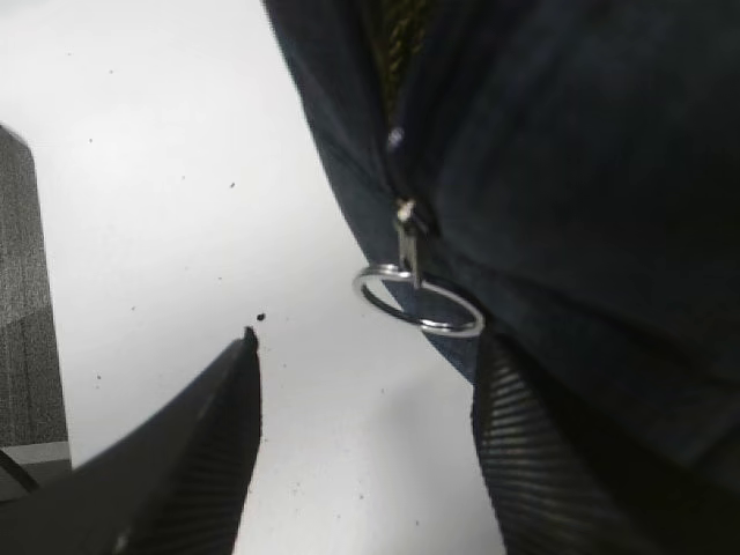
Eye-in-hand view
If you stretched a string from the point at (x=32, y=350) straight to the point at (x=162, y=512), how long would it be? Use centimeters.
133.6 cm

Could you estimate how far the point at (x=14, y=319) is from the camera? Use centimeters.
124.7 cm

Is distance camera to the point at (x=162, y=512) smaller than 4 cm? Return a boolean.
False

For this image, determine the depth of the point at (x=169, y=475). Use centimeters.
7.1 cm

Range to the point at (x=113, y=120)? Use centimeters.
28.5 cm

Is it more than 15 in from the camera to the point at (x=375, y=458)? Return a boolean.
False

